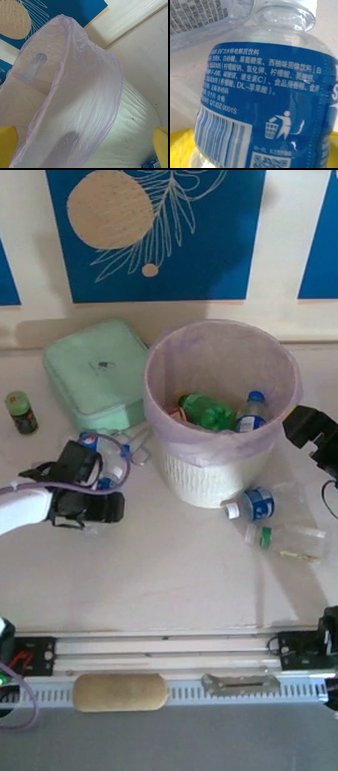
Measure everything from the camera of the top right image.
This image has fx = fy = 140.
How far into the scene is the blue label at (278,101), counting from the camera, in inches? Tell me briefly.
It's about 2.3 inches away.
Find the depth of the spot at (213,79). In inches, please. Tell me briefly.
2.7 inches, roughly.
What depth would a depth sensor at the camera report for the spot at (234,48), in inches? Tell me briefly.
It's 2.5 inches away.
Camera-to-spot at (204,76) range, in inches? Tell me briefly.
It's about 3.8 inches away.
